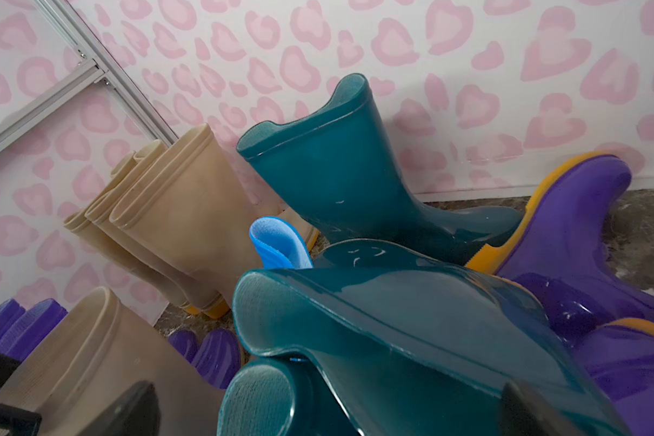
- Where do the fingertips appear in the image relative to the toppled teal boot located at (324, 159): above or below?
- below
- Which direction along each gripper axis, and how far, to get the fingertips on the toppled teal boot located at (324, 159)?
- left: 0.4 centimeters; down: 5.1 centimeters; forward: 29.0 centimeters
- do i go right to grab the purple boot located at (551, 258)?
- yes
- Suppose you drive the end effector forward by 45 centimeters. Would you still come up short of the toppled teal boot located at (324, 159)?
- no
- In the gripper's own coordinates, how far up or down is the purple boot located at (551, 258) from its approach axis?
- down: 12.5 centimeters
